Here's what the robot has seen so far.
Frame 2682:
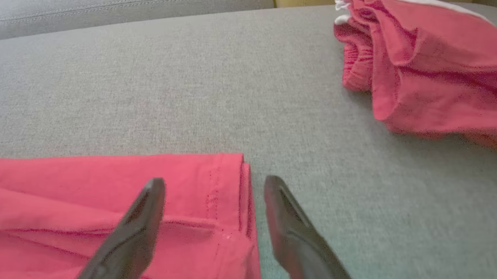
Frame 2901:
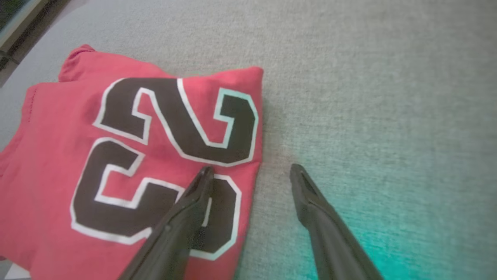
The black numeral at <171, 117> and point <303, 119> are 7.0 centimeters apart.
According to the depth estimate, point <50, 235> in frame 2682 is 14.1 centimeters from the camera.
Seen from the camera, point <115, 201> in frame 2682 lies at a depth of 15.8 centimeters.
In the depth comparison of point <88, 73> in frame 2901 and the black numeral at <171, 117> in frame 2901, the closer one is the black numeral at <171, 117> in frame 2901.
